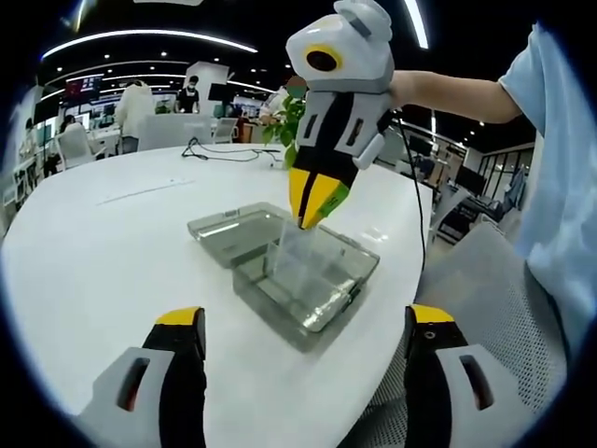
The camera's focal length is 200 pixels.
Order pixel (374, 310) and pixel (343, 177) by distance to the camera: which is closest? Answer: pixel (343, 177)
Order pixel (196, 280) and pixel (362, 245) by distance to the camera: which is closest? Answer: pixel (196, 280)
Order pixel (407, 194) and pixel (318, 186) by distance to the camera: which is closest? Answer: pixel (318, 186)
Estimate how far from the lens pixel (241, 256) is. (Unit: inches) Answer: 8.0
